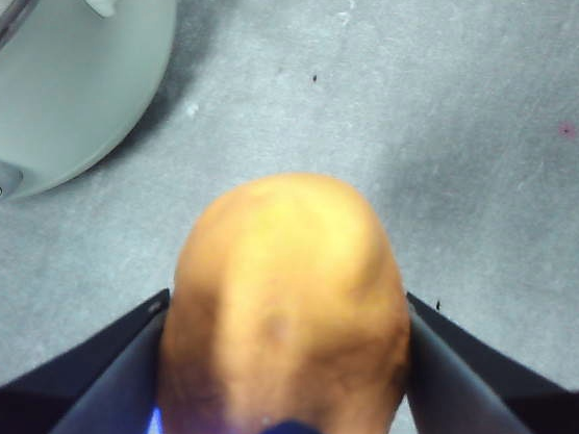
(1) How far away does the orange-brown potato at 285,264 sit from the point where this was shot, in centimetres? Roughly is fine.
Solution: I'd say 9 centimetres.
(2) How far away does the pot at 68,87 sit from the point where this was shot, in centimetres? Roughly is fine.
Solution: I'd say 24 centimetres.
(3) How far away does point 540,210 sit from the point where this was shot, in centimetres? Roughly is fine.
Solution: I'd say 29 centimetres.
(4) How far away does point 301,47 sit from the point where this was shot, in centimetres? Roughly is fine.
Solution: I'd say 32 centimetres.
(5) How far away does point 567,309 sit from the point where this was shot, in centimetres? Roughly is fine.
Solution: I'd say 28 centimetres.
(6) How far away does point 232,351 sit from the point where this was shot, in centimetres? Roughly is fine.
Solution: I'd say 9 centimetres.
